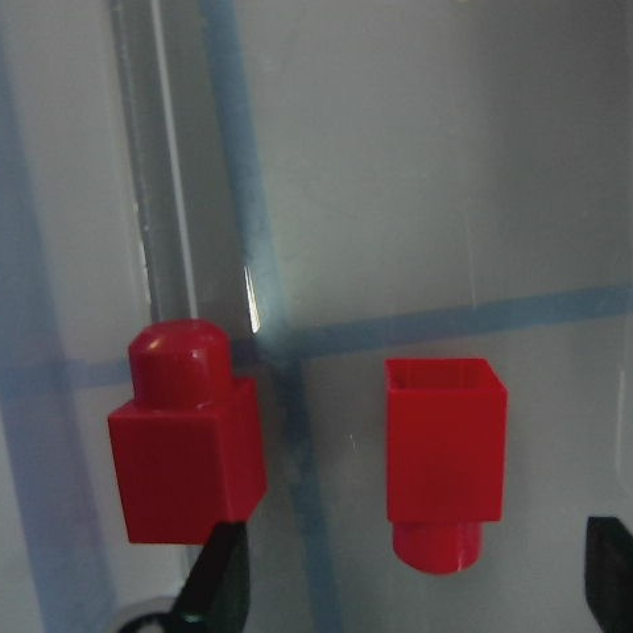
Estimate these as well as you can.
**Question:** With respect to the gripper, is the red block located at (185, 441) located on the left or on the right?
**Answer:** Left.

